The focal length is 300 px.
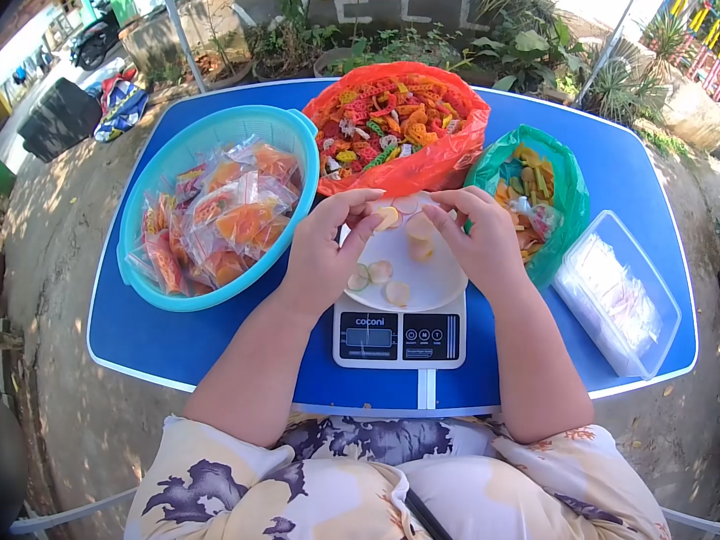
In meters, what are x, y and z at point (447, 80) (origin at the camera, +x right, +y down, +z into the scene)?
(0.133, -0.314, 0.411)

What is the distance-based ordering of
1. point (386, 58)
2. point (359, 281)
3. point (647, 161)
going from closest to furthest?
point (359, 281) → point (647, 161) → point (386, 58)

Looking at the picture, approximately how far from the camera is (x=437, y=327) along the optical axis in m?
0.349

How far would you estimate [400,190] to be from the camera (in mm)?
375

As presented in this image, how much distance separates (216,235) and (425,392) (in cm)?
31.6

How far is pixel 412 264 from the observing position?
1.150ft

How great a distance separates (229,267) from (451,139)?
12.54 inches

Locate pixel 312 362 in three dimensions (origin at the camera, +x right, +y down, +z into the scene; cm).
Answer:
(-6.1, 11.3, 36.0)

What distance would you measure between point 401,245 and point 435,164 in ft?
0.374

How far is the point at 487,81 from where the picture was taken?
145.2 centimetres

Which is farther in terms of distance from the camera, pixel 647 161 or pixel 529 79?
pixel 529 79

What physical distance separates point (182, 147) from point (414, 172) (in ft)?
1.219

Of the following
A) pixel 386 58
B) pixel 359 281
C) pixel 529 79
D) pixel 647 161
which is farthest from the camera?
pixel 529 79

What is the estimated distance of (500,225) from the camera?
0.267 metres

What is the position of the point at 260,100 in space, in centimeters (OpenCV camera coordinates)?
(-24.5, -39.5, 60.4)

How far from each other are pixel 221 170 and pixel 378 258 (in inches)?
9.93

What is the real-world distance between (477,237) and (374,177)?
0.524 feet

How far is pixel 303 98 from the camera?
23.07 inches

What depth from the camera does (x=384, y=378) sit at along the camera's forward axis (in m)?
0.348

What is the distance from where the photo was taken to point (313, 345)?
36.4 centimetres

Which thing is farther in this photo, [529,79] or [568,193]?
[529,79]

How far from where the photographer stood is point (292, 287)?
0.960 feet

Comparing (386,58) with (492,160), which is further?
(386,58)
